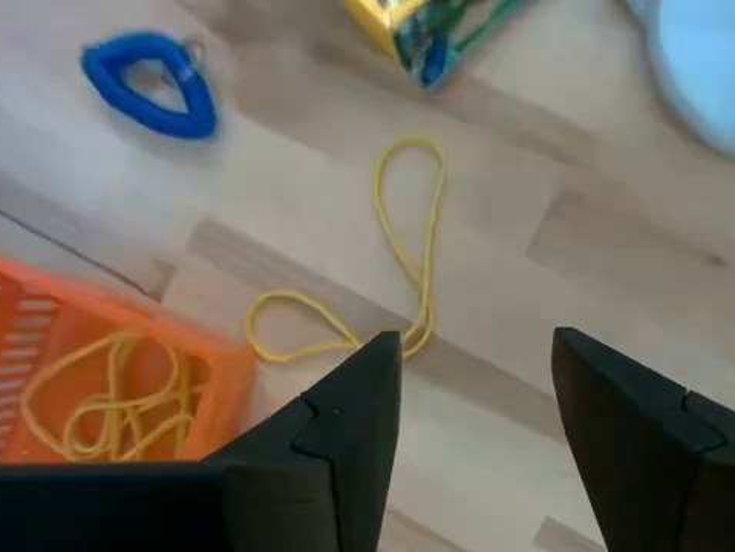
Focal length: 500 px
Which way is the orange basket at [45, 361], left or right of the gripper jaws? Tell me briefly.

It's left for the orange basket at [45, 361].

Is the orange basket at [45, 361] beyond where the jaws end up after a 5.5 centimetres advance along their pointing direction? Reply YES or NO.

YES

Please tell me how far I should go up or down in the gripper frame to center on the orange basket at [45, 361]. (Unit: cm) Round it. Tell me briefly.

Jog 5 centimetres down.

